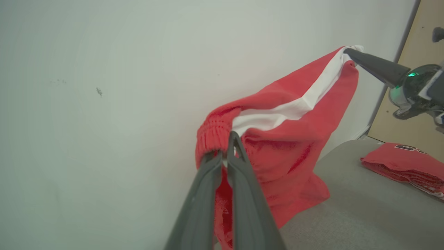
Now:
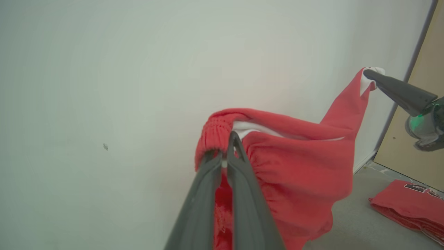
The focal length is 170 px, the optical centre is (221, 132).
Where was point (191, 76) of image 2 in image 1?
[184, 33]
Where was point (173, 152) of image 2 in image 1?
[171, 113]
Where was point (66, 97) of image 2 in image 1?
[63, 49]
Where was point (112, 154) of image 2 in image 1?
[111, 111]
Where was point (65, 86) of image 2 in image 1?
[61, 38]
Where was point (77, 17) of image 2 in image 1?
out of view
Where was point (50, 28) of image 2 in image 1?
out of view
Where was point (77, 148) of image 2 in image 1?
[77, 102]
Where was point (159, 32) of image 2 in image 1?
out of view
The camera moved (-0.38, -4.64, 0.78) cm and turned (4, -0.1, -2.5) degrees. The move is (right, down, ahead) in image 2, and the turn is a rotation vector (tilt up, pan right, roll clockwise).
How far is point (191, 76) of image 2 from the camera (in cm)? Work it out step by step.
Same point in image 1: (184, 33)
Lens distortion: small
With the camera's turn undone = (184, 33) rotated by (-4, 0.1, 2.5) degrees = (190, 47)
Disparity in y = 47 − 76 = -29 px
Pixels from centre = 47 − 132 = -85 px
Depth = (focal length × move down − pixels from centre × move ahead) ÷ disparity = (170 × (-4.64) − (-85) × 0.78) ÷ (-29) = (-788.8 − (-66.3)) ÷ (-29) = -722.5 ÷ (-29) = 24.9 cm
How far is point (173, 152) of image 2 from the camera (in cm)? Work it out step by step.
Same point in image 1: (171, 113)
Lens distortion: small
With the camera's turn undone = (171, 113) rotated by (-4, 0.1, 2.5) degrees = (172, 123)
Disparity in y = 123 − 152 = -29 px
Pixels from centre = 123 − 132 = -9 px
Depth = (focal length × move down − pixels from centre × move ahead) ÷ disparity = (170 × (-4.64) − (-9) × 0.78) ÷ (-29) = (-788.8 − (-7.02)) ÷ (-29) = -781.78 ÷ (-29) = 27.0 cm
